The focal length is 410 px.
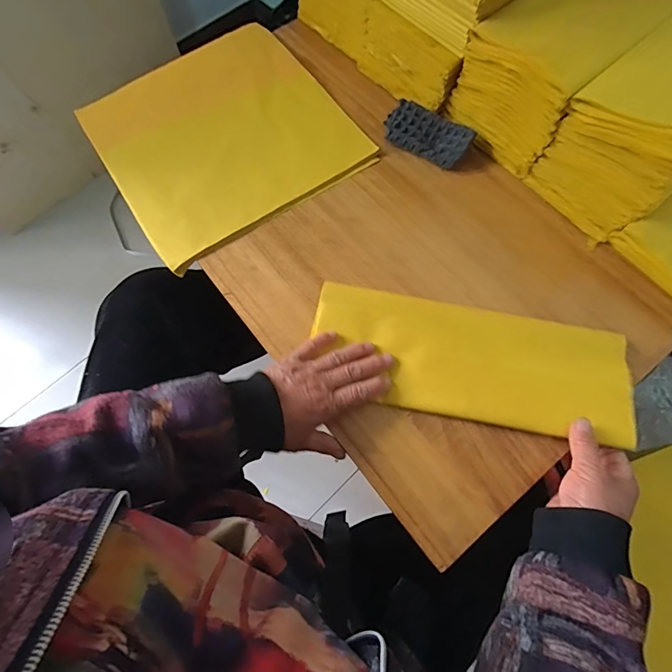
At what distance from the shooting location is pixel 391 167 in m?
0.513

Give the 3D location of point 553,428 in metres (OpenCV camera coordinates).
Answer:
(0.208, 0.089, 0.390)

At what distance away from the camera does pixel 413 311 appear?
44.0 cm

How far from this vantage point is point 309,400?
0.370 metres

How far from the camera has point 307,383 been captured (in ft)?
1.244

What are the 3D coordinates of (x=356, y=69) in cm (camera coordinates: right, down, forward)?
(2.9, -37.7, 57.7)

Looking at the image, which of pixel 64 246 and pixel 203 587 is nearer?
pixel 203 587

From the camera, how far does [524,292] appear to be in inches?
18.19

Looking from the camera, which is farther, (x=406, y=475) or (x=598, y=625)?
(x=406, y=475)

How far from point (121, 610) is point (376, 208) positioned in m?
0.440

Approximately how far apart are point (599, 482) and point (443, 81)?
462mm

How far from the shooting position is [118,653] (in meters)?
0.174

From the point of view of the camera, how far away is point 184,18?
1025mm

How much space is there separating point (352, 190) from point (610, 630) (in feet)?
1.543

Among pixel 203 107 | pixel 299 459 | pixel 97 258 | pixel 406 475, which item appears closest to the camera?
pixel 406 475

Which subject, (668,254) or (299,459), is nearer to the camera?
(668,254)

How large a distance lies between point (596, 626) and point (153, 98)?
2.280 ft

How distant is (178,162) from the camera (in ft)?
1.658

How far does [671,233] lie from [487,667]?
0.452m

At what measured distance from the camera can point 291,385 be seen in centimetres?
37.4

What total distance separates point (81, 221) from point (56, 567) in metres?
1.061

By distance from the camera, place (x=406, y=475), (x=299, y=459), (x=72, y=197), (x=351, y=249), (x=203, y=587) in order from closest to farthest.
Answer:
(x=203, y=587)
(x=406, y=475)
(x=351, y=249)
(x=299, y=459)
(x=72, y=197)

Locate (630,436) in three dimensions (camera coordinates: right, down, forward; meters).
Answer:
(0.270, 0.092, 0.374)
